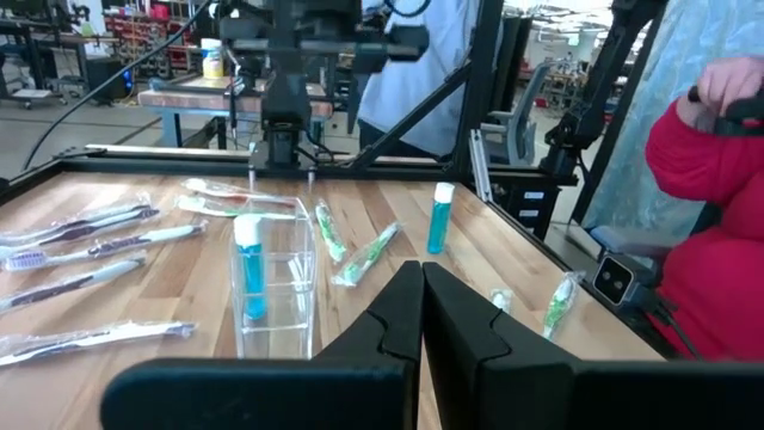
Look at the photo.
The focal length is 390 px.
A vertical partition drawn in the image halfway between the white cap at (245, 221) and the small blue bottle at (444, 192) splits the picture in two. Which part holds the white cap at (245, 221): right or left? left
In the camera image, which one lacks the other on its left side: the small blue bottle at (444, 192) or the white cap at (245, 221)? the white cap
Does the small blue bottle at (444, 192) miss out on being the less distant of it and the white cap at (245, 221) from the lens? yes
